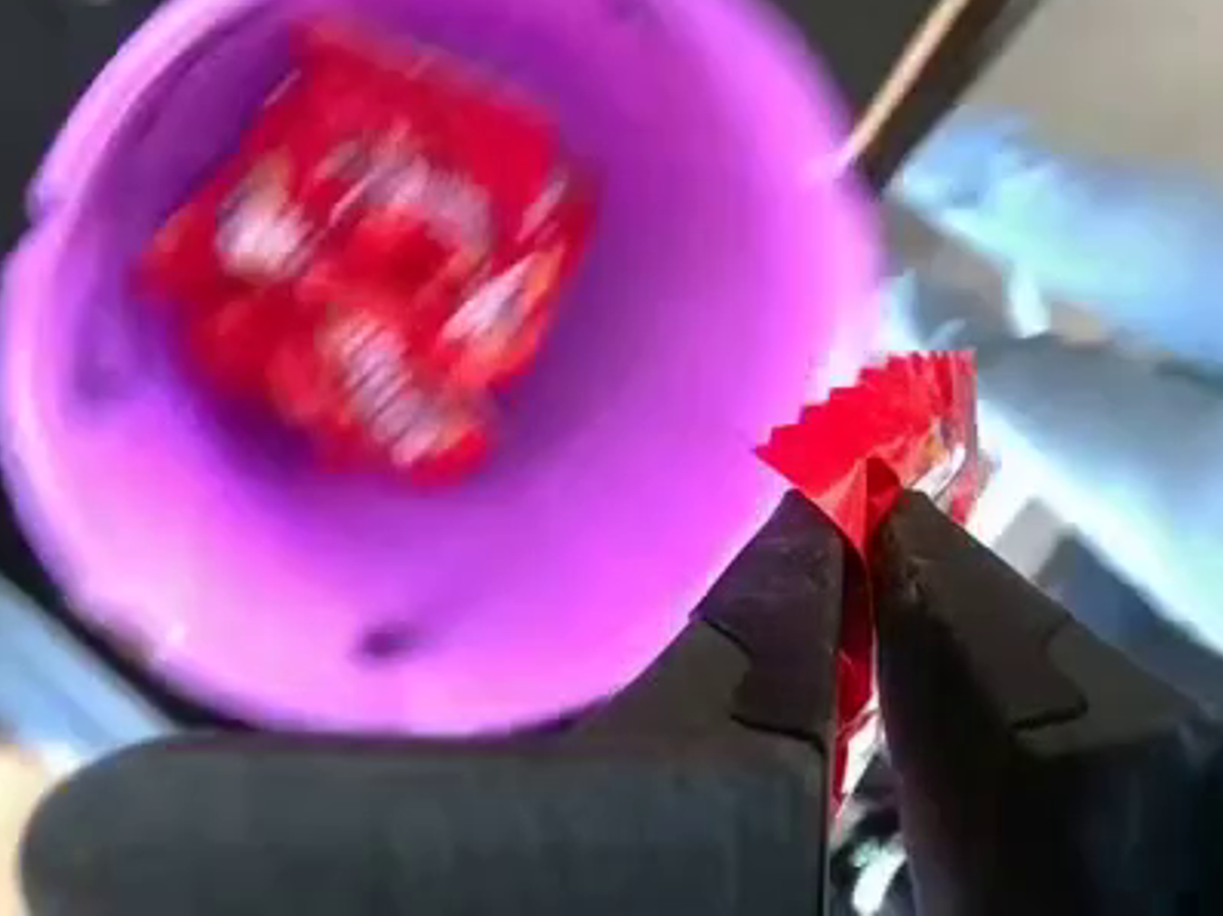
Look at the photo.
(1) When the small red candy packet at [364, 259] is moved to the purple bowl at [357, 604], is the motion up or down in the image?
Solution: Down
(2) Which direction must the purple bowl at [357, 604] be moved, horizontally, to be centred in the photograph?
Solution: Right
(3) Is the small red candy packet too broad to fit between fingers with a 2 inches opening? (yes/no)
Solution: Yes
